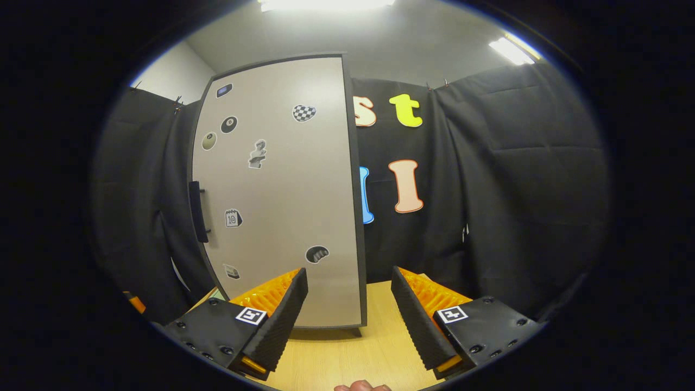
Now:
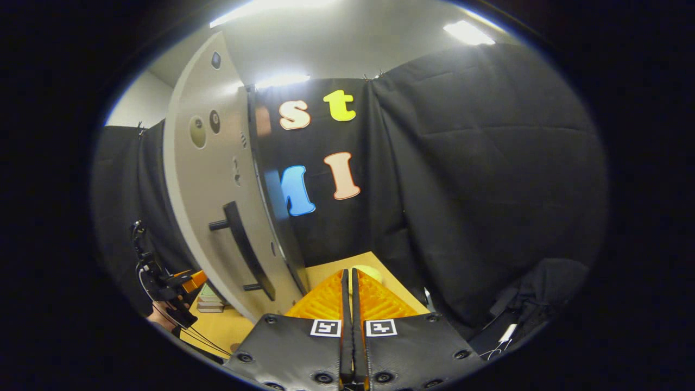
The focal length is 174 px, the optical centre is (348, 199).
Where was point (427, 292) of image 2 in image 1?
hidden
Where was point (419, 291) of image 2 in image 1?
hidden
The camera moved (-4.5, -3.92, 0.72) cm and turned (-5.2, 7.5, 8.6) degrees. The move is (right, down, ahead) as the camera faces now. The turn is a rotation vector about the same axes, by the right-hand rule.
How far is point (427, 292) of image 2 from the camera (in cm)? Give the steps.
Same point in image 1: hidden, so can't triangulate
Depth ≈ 98.5 cm
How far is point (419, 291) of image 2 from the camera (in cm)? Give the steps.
Same point in image 1: hidden, so can't triangulate
Depth ≈ 105.1 cm
